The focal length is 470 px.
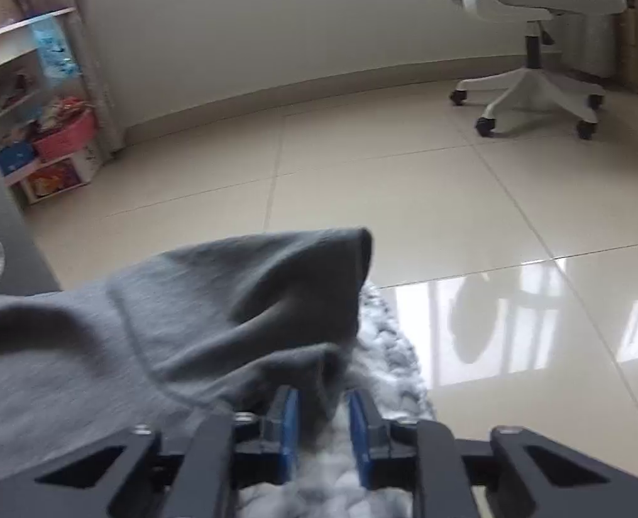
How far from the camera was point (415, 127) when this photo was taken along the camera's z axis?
58.52 inches

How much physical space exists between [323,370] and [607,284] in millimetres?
768

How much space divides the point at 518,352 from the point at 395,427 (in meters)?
0.658

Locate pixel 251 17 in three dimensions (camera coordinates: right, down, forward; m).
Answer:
(-0.281, -1.011, 1.756)

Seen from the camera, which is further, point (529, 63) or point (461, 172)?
point (529, 63)

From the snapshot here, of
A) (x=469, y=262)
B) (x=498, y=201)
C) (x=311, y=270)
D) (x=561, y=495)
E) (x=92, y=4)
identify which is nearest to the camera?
(x=561, y=495)

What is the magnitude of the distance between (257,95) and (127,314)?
185.3cm

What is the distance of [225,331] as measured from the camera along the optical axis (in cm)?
22.3

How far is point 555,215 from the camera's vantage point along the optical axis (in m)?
0.947

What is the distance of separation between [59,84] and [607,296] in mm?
1980

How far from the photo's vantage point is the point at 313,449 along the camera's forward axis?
0.582 ft

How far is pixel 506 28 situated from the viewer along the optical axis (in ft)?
5.746

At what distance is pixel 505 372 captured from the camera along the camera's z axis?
2.135ft

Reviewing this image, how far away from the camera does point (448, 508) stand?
0.062m

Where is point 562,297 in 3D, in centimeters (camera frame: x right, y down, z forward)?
(43.1, 6.3, 74.8)

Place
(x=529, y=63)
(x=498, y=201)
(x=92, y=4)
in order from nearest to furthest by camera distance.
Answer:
(x=498, y=201), (x=529, y=63), (x=92, y=4)

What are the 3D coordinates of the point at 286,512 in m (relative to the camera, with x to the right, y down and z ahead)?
(-0.012, 0.093, 0.153)

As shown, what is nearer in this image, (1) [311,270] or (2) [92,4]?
(1) [311,270]

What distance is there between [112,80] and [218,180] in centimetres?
92.4

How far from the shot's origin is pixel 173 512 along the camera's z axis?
6.1 cm

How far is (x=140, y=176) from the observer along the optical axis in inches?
65.30

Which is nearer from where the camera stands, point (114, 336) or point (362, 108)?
point (114, 336)

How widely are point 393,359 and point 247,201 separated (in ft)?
3.597
